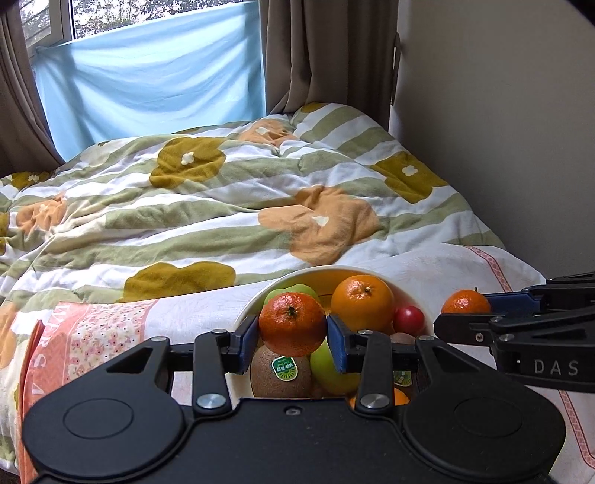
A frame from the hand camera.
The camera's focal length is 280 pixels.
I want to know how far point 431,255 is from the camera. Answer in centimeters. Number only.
35
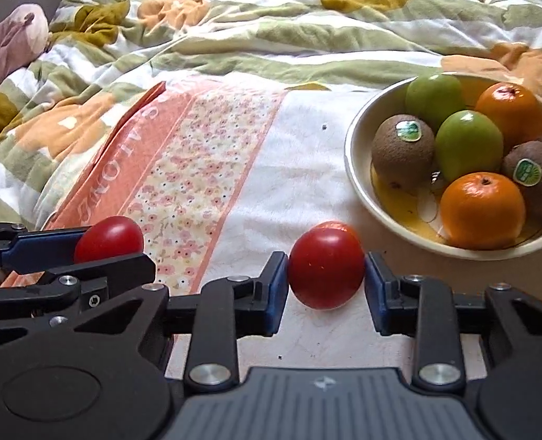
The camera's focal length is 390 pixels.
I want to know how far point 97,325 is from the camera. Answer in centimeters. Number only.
8
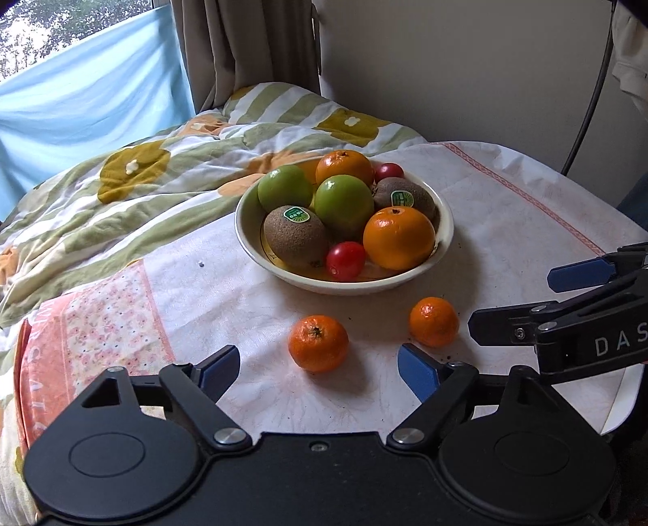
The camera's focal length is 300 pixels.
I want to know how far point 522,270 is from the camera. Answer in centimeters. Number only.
26
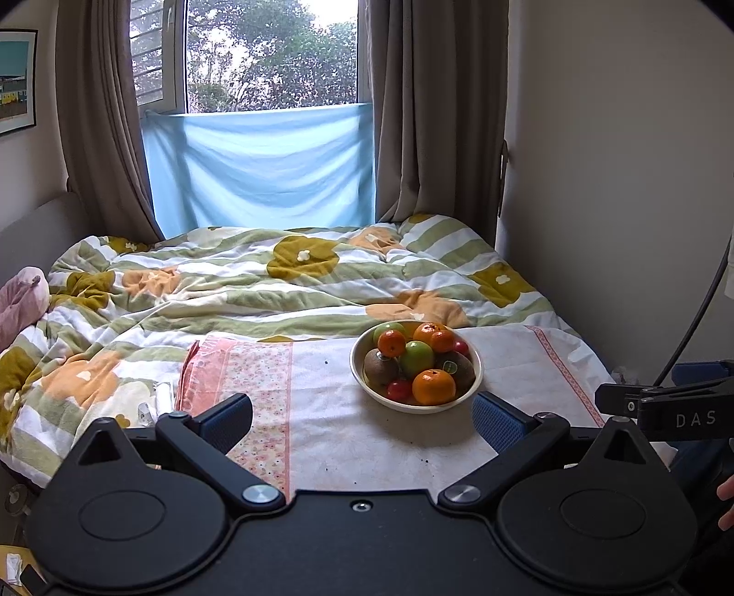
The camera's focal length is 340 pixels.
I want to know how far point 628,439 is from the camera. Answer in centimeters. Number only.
7
